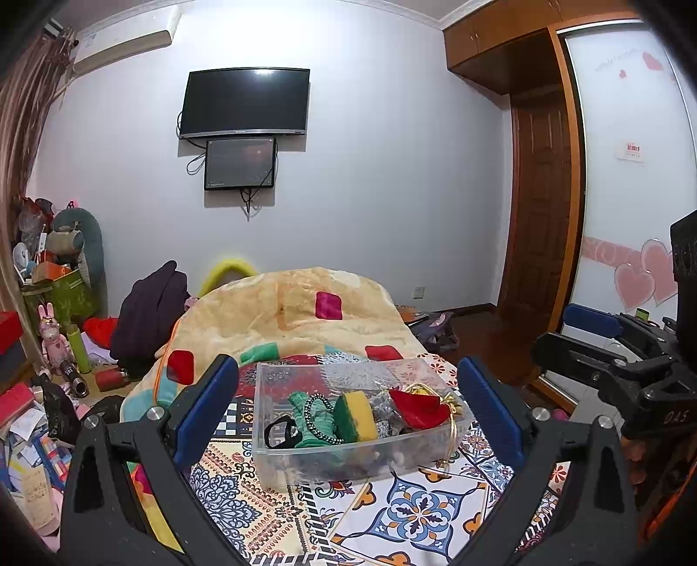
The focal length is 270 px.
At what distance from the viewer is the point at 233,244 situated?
1460mm

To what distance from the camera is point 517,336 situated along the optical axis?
185.5 cm

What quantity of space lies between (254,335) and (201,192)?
3.526 feet

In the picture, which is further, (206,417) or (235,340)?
(235,340)

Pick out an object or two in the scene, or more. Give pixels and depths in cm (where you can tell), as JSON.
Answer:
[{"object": "black band", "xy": [279, 430]}, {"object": "clear plastic bin", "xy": [331, 452]}, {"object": "wardrobe", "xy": [631, 217]}, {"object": "green cloth", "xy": [320, 418], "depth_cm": 28.7}, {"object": "yellow-green sponge", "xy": [357, 416], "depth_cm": 25.8}, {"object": "yellow blanket", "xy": [296, 313], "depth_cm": 76.8}]

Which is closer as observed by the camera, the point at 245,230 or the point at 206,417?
the point at 206,417

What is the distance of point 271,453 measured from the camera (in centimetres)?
20.5

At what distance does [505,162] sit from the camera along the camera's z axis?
193.6 cm

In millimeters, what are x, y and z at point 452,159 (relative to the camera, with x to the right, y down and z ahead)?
(781, -918, 1757)

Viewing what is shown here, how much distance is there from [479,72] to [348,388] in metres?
2.32

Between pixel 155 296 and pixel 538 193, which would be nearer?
pixel 155 296

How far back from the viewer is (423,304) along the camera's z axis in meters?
2.03

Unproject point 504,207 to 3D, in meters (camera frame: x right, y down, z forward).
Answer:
(1.389, -0.662, 2.036)

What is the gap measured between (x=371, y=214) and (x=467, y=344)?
3.714 feet

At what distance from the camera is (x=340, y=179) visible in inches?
61.00

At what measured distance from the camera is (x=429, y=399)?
0.982ft

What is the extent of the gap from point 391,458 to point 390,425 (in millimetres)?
41

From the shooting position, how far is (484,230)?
6.699 feet
